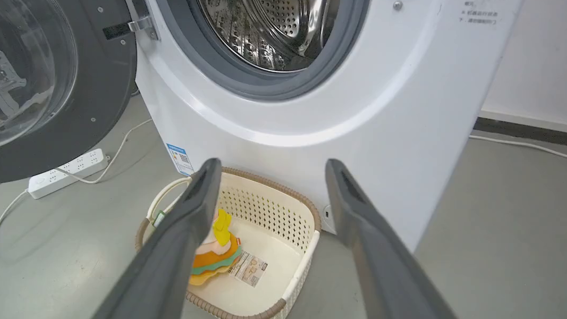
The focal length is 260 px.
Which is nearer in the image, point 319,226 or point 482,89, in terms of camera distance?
point 482,89

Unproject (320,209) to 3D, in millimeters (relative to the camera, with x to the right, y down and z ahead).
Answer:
(71, 97, 518)

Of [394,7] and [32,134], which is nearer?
[394,7]

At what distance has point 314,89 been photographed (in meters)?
0.380

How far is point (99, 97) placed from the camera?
1.412 ft

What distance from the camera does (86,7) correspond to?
14.06 inches

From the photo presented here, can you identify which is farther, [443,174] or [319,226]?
[319,226]

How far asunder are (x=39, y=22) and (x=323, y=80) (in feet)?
1.369

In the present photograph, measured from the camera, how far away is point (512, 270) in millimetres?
510

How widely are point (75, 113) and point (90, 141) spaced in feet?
0.203

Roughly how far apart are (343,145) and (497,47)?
0.203 m

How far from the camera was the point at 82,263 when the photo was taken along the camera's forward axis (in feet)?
1.896

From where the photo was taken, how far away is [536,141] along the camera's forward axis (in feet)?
2.431

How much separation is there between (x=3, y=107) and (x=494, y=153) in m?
1.084

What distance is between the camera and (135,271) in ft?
0.199

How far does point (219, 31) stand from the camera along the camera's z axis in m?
0.474

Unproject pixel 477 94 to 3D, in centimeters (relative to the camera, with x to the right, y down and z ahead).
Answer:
(19.6, -6.6, 27.1)

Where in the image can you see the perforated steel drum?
[272, 10]

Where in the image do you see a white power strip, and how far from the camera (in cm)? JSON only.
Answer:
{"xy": [67, 173], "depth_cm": 78.5}
